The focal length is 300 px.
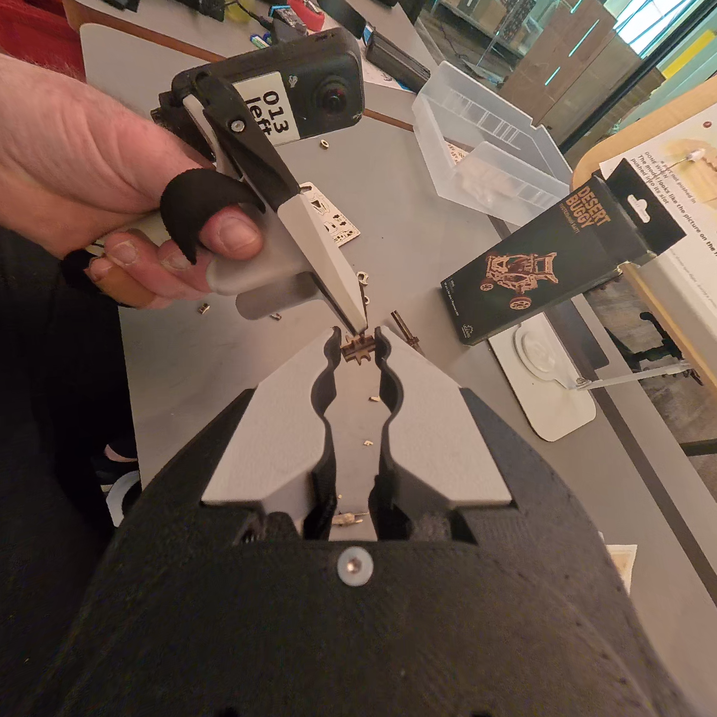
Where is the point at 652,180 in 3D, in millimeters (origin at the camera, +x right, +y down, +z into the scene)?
(293, -177, 299)

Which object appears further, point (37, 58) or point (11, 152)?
point (37, 58)

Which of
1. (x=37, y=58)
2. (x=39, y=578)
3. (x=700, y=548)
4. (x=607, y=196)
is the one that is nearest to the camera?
(x=39, y=578)

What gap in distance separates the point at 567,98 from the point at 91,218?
11.917 ft

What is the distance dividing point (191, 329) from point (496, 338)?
36.5cm

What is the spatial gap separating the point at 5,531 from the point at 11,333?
0.396 ft

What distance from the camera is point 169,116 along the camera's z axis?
0.17 metres

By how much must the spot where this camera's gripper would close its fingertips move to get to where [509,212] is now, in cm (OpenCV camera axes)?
(28.7, -26.4, 42.0)

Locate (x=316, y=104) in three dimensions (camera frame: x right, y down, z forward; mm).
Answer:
(-26, -158, 187)

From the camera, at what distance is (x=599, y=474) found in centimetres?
39.4

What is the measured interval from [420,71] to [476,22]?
5.14 metres

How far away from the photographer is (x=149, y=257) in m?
0.15

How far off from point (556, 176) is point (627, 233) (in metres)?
0.46

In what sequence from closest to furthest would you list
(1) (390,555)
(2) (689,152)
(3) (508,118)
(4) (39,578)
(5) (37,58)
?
(1) (390,555)
(4) (39,578)
(2) (689,152)
(3) (508,118)
(5) (37,58)

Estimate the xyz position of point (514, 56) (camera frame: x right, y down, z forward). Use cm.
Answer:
(229.4, -442.6, 441.5)

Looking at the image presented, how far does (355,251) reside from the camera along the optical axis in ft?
1.19

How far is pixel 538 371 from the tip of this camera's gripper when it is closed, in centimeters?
36.4

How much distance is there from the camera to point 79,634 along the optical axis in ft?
0.15

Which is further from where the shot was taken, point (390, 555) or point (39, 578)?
point (39, 578)

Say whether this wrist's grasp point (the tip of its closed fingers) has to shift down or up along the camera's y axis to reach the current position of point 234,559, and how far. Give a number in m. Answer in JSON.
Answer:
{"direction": "down", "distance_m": 0.048}

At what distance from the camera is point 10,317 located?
7.87 inches

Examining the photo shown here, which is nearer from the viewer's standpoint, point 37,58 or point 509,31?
point 37,58

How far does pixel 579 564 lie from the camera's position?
0.05 meters

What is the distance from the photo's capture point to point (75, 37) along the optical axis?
0.86 m

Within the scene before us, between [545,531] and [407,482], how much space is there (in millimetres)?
27

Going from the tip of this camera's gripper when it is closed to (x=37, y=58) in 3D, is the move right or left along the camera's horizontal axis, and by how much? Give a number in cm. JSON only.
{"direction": "left", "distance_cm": 93.9}

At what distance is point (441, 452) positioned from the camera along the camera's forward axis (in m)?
0.07
